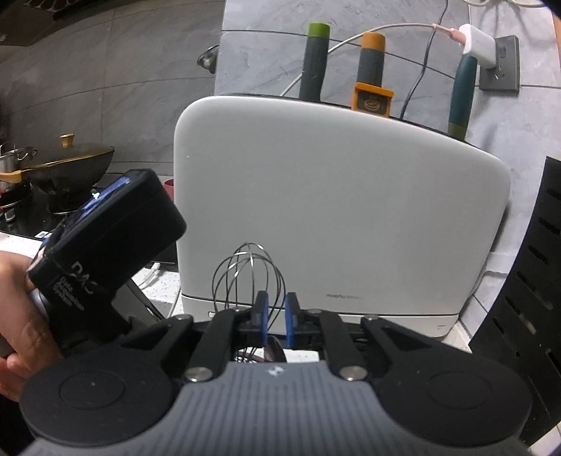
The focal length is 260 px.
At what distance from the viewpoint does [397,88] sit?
30.7cm

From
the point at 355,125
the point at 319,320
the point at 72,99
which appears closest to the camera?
the point at 319,320

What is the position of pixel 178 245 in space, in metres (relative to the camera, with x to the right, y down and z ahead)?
(-0.102, 0.011, 0.261)

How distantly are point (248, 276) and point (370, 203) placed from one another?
0.468 ft

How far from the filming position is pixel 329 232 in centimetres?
24.6

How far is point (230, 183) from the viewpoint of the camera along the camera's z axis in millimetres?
227

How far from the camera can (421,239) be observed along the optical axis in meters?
0.245

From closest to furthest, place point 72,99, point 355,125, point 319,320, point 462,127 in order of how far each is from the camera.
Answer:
1. point 319,320
2. point 355,125
3. point 462,127
4. point 72,99

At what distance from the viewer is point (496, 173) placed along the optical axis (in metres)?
0.203

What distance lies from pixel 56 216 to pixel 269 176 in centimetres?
71.4

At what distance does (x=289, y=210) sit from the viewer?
237 millimetres

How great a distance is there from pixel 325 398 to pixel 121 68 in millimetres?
1105

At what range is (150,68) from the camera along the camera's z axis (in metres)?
0.715

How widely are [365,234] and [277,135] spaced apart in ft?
0.409

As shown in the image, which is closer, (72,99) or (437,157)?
(437,157)

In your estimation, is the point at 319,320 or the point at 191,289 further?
the point at 191,289

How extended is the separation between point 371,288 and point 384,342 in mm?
221

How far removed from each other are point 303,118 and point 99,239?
17.6 cm

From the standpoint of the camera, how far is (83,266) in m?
0.088

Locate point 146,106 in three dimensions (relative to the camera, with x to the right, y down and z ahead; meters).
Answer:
(-0.466, -0.464, 0.776)

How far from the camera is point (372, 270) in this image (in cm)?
26.4

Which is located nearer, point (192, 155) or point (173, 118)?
point (192, 155)

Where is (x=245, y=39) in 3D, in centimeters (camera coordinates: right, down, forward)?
(-4.2, -27.1, 28.6)
